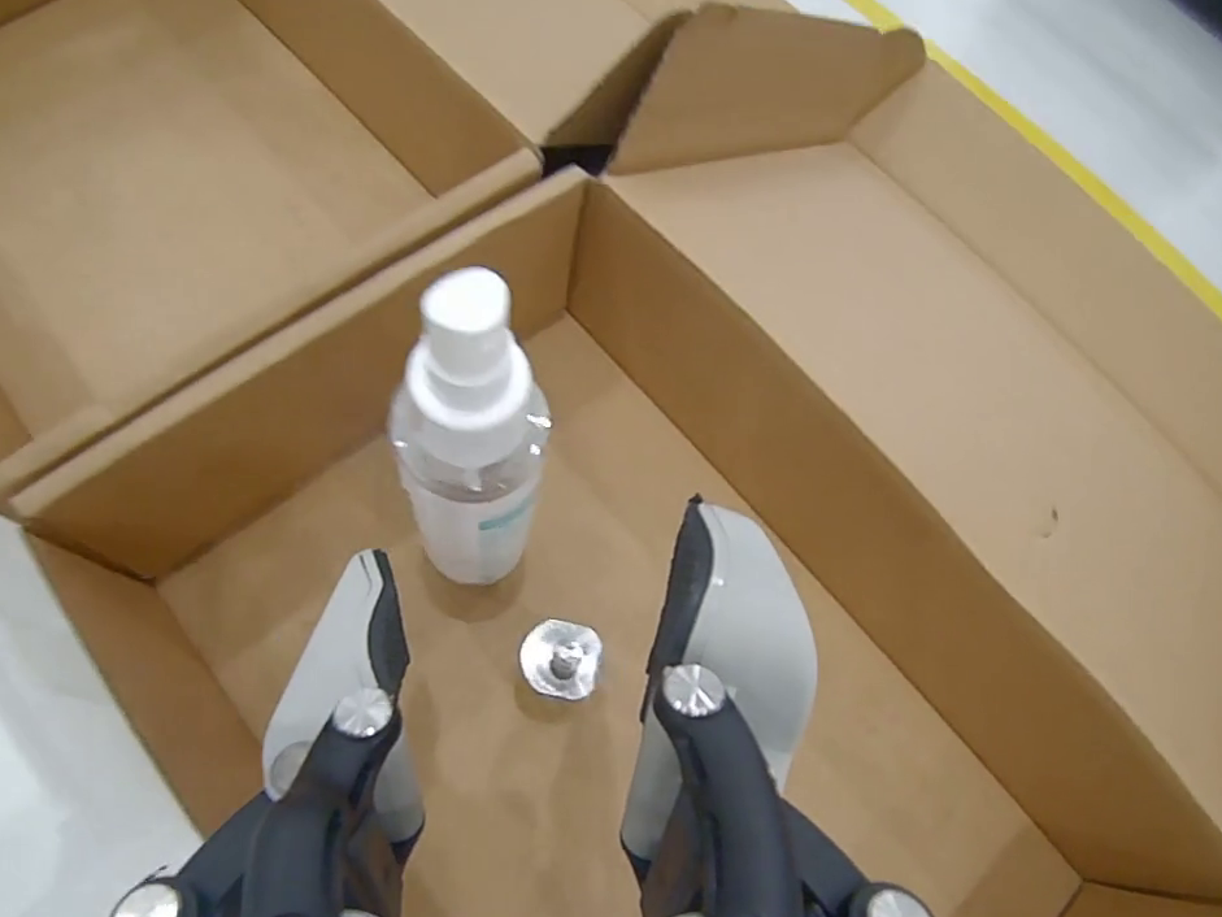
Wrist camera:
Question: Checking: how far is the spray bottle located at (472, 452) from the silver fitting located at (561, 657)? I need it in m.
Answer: 0.07 m

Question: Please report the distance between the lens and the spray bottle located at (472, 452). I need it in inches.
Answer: 5 in

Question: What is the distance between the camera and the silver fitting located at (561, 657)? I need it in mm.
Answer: 185 mm

